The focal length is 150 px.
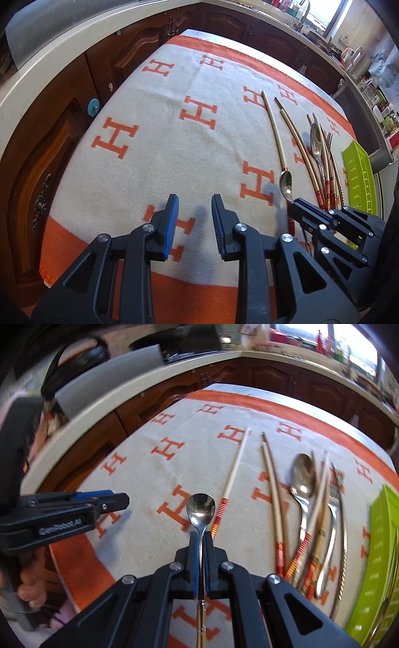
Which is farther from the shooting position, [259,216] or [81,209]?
[259,216]

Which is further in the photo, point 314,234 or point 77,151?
point 77,151

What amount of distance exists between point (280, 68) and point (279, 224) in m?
0.416

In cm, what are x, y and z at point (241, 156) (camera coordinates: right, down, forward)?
(5.4, 0.0, 17.5)

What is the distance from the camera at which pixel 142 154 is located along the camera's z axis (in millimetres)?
154

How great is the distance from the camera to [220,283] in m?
0.108

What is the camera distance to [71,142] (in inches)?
8.36

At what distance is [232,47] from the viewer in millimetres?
330

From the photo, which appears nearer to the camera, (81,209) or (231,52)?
(81,209)

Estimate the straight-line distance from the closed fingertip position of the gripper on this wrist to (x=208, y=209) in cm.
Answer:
2.3

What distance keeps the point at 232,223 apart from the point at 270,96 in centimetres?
25.3

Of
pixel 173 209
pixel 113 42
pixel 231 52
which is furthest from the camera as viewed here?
pixel 231 52

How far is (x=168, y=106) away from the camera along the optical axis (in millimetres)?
189

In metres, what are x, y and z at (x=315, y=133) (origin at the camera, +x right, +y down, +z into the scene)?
(0.205, -0.039, 0.200)

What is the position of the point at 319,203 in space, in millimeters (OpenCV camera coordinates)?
(185, 71, 165)

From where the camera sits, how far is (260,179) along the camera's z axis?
0.546 ft

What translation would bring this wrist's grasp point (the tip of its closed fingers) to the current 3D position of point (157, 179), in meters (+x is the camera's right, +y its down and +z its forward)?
(-0.036, -0.013, 0.015)

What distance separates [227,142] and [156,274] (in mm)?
162

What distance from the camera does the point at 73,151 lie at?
0.224 metres

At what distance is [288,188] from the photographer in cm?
14.6

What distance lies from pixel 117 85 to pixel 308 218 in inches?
16.64

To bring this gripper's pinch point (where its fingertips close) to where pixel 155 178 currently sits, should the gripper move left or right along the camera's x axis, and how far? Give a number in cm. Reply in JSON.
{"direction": "left", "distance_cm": 3.9}

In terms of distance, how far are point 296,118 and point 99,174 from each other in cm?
31.6

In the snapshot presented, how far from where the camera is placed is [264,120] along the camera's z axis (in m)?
0.212

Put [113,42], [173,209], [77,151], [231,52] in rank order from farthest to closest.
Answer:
[231,52] > [113,42] > [77,151] > [173,209]

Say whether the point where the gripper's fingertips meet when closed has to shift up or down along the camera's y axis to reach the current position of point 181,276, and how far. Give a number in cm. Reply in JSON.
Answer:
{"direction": "down", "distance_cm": 7.4}

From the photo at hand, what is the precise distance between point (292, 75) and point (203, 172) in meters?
0.426
